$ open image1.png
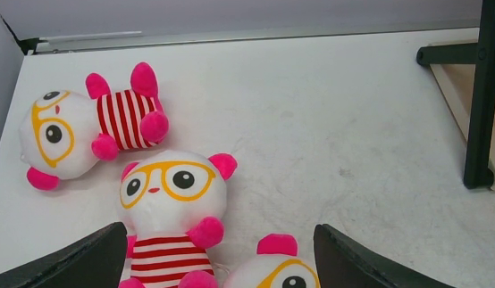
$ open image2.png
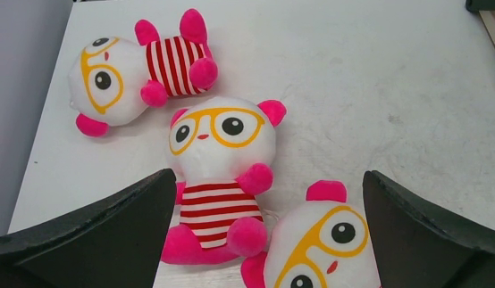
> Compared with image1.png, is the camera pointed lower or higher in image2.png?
Lower
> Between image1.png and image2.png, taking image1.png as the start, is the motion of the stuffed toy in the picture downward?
No
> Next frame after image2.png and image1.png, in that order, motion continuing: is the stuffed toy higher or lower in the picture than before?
Lower
